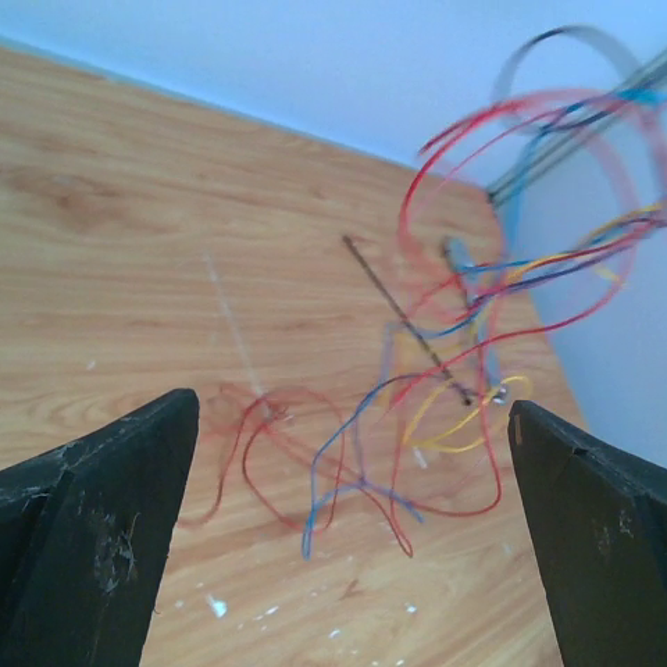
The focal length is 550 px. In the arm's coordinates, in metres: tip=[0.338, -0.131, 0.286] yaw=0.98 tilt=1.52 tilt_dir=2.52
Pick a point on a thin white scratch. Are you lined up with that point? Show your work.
Thin white scratch: at (210, 264)
Where the gripper would land if it went straight down: (93, 578)
Gap right in the image ≈ 0.021 m
Gap up in the image ≈ 0.270 m
Image right, in the arm's axes = (cos(yaw), sin(yaw)) = (cos(0.98), sin(0.98)) = (0.557, 0.830)
Image up, in the arm's axes = (-sin(yaw), cos(yaw)) = (-0.830, 0.557)
Move = gap right × image right + gap up × image up = 0.021 × (0.557, 0.830) + 0.270 × (-0.830, 0.557) = (-0.212, 0.168) m
New position = tip + move = (0.338, -0.131) + (-0.212, 0.168) = (0.126, 0.037) m
Length of the move = √((-0.212)² + 0.168²) = 0.270 m
Lined up (within 0.02 m)? 0.270 ≥ 0.02, so no
